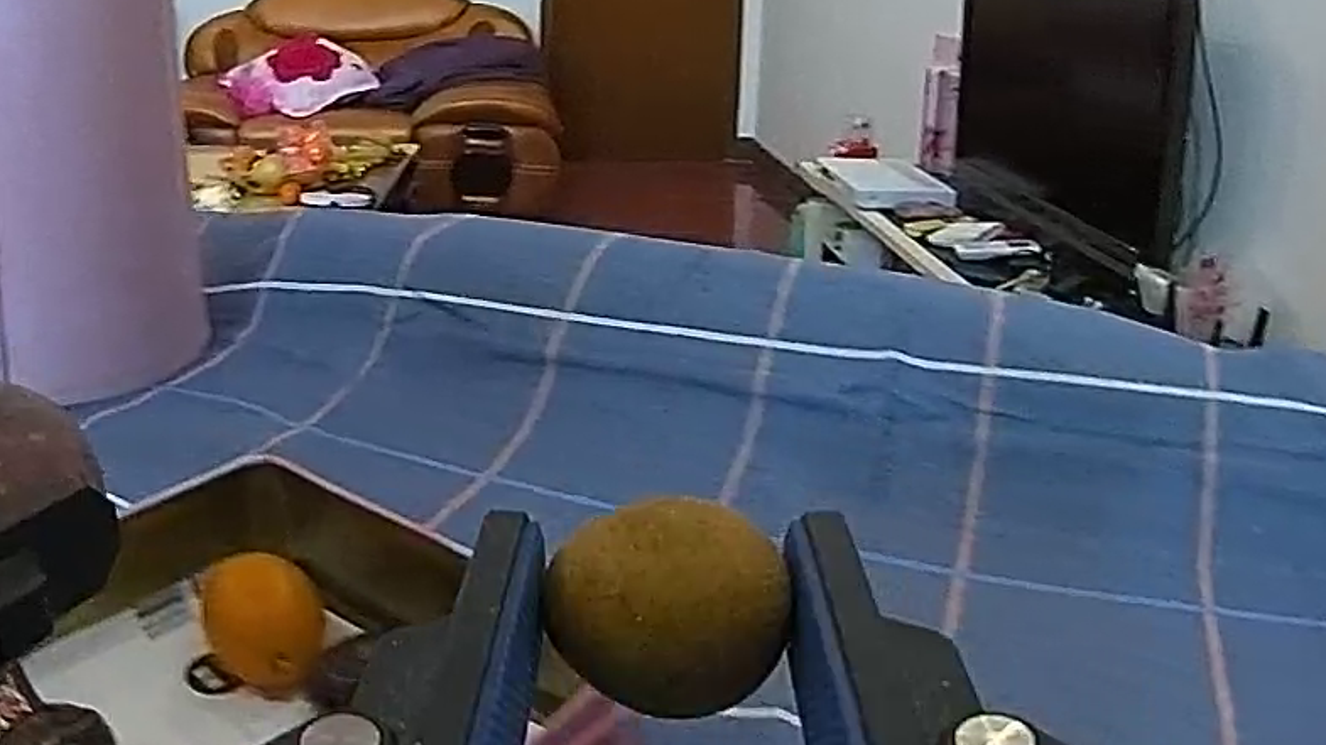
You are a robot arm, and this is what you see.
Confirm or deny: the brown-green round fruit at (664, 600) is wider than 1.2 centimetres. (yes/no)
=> yes
